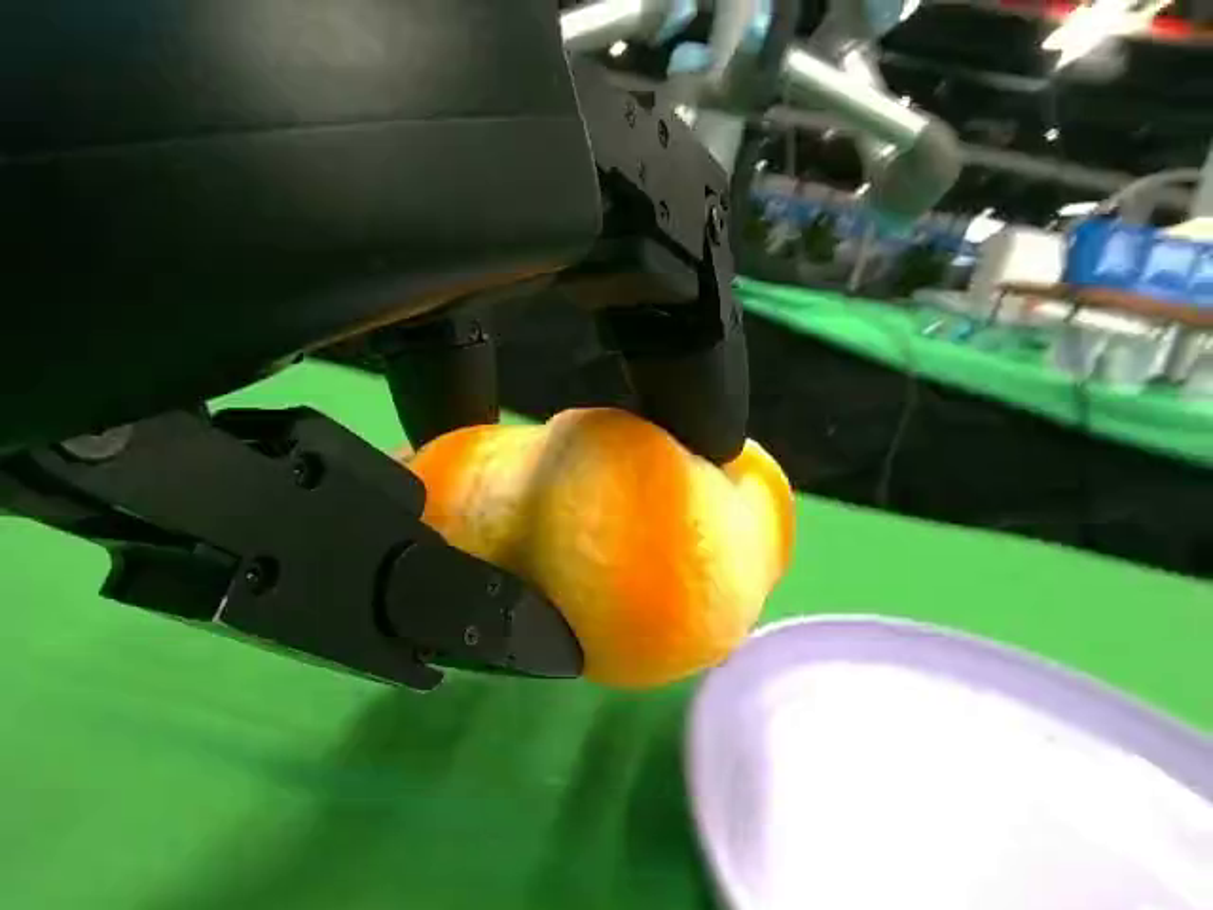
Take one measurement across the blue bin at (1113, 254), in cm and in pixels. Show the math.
Real size ~ 7.0 cm
Edge pixels: (1136, 292), (1147, 228)
Apparent size = sqrt((1147 - 1136)**2 + (292 - 228)**2) = 65 px
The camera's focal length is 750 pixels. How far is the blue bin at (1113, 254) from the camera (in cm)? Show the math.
Depth = focal length * real size / apparent size = 750 * 7.0 / 65 = 80.8 cm
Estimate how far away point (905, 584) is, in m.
0.387
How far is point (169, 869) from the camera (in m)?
0.151
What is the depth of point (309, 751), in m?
0.190
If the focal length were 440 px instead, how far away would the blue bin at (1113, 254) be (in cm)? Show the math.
Depth = focal length * real size / apparent size = 440 * 7.0 / 65 = 47.4 cm
